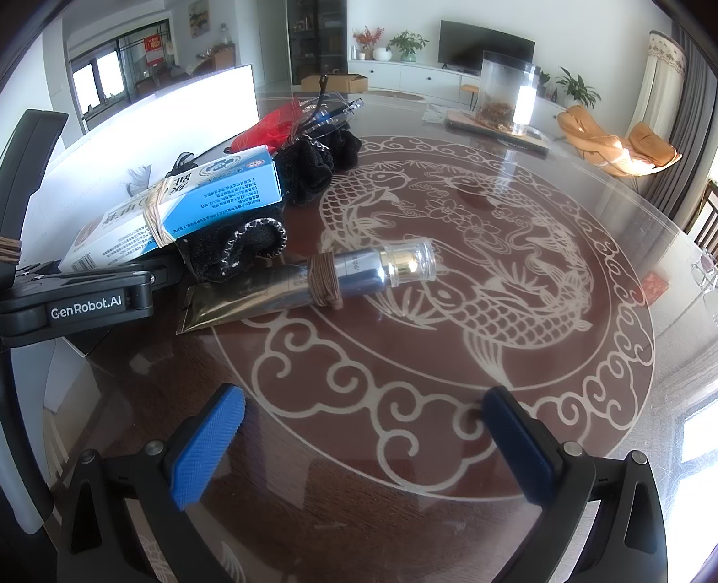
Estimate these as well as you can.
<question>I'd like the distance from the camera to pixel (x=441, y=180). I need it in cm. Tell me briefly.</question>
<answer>About 22.4cm from the camera.</answer>
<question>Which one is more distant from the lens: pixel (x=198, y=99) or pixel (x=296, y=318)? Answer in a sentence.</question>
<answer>That would be pixel (x=198, y=99).</answer>
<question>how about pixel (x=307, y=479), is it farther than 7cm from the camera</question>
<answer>Yes.</answer>
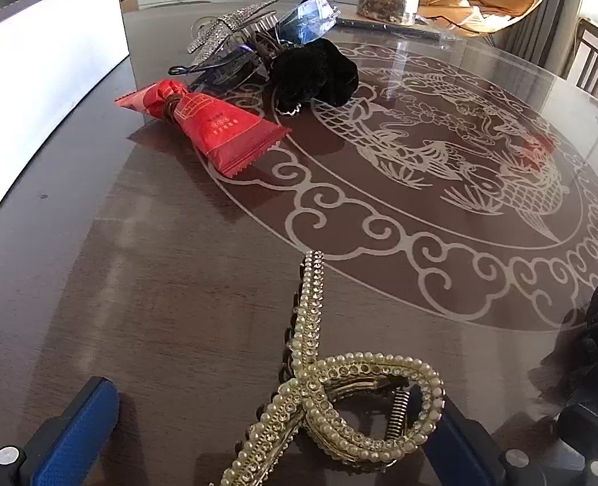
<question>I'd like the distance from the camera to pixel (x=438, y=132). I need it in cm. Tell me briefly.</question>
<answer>About 22.8cm from the camera.</answer>
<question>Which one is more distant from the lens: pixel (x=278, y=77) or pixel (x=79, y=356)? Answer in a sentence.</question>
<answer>That would be pixel (x=278, y=77).</answer>
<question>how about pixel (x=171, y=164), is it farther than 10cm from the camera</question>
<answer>Yes.</answer>
